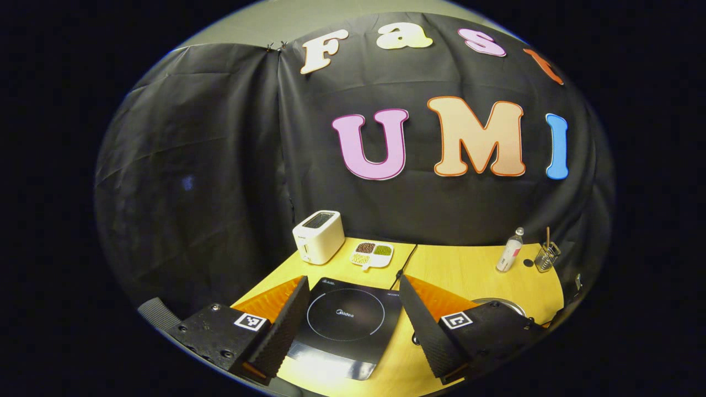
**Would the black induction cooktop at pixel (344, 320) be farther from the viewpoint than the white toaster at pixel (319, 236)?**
No.

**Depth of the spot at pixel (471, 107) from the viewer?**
Around 41.7 cm.

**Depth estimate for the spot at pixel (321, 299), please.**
Around 41.3 cm.

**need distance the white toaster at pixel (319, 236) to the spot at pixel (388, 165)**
Around 38.3 cm.

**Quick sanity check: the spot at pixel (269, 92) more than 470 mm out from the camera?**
Yes.

